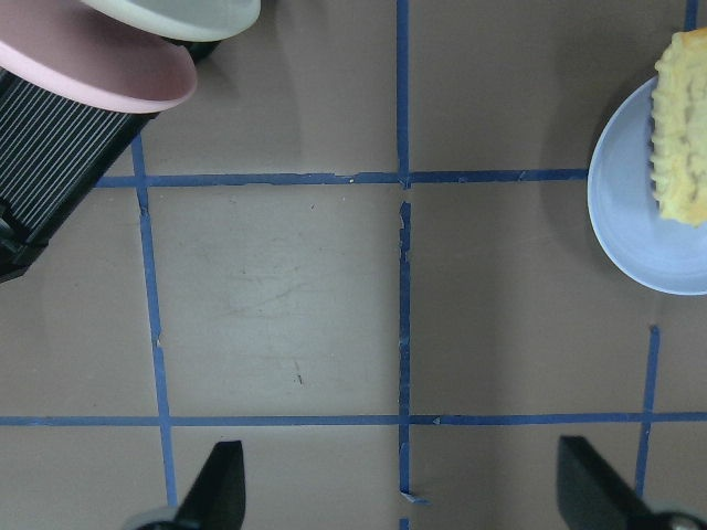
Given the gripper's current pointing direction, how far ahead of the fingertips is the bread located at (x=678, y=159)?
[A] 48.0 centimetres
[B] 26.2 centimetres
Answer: [B]
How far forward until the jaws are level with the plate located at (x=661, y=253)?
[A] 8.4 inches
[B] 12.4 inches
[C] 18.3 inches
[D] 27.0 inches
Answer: [B]
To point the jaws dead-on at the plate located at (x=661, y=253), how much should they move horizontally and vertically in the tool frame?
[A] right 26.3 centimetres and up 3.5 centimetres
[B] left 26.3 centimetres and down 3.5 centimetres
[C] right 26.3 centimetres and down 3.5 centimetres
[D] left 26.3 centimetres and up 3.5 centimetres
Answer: [A]
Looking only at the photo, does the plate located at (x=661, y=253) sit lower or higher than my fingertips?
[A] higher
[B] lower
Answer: [A]
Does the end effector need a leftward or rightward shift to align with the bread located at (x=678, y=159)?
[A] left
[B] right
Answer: [B]
